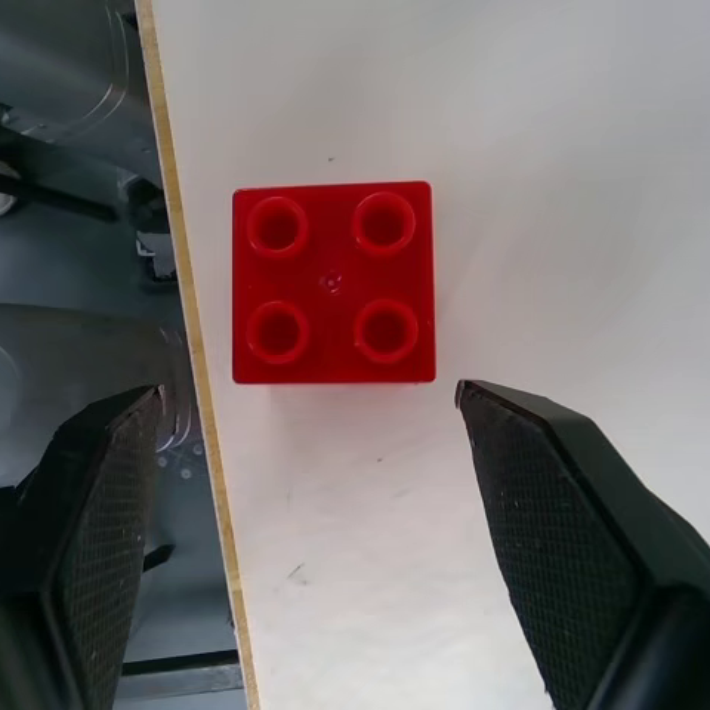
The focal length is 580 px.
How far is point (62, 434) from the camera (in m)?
0.078
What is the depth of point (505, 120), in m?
0.131
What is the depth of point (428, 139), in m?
0.133
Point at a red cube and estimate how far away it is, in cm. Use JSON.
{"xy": [332, 259], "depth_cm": 9.9}
